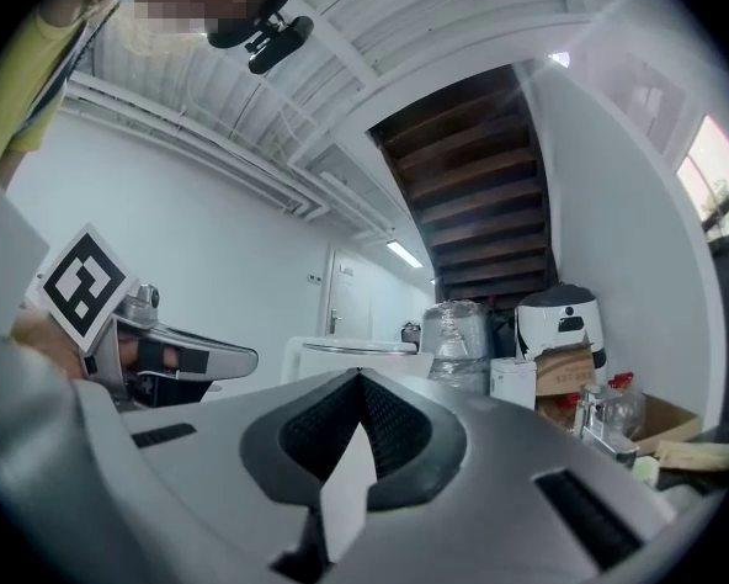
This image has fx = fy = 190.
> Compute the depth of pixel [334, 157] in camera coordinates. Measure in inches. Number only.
66.9
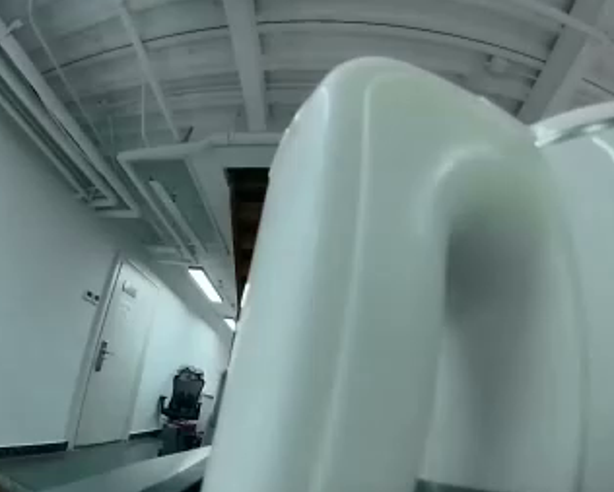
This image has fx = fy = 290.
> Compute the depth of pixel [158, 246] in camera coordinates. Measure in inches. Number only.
125.9
